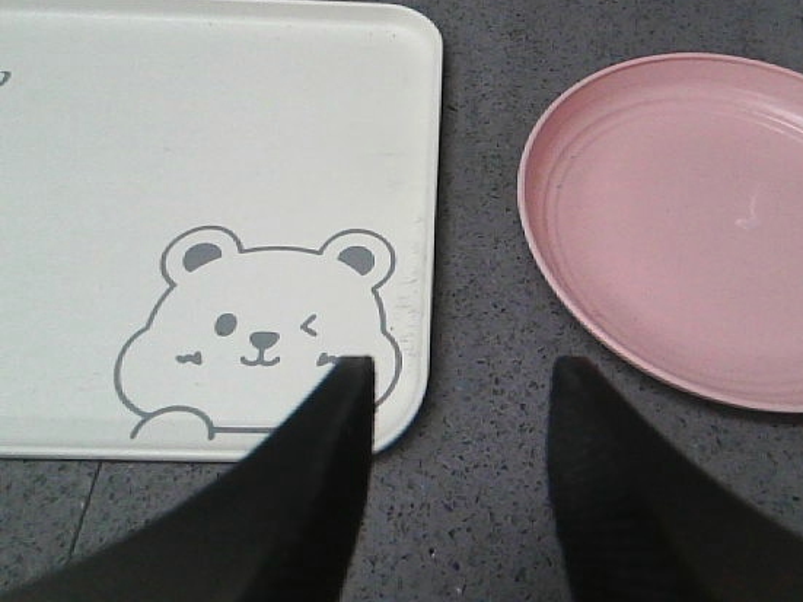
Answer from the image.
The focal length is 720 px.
Would the right arm have the shorter reach to the pink plate located at column 726, row 216, if arms stood at the photo's left and right edges?

Yes

Is the tray located at column 219, row 161 closer to the right or left edge of the photo?

Left

Which way should the wrist camera pan, left or right, to bring the tray located at column 219, row 161 to the middle of the image?

Left

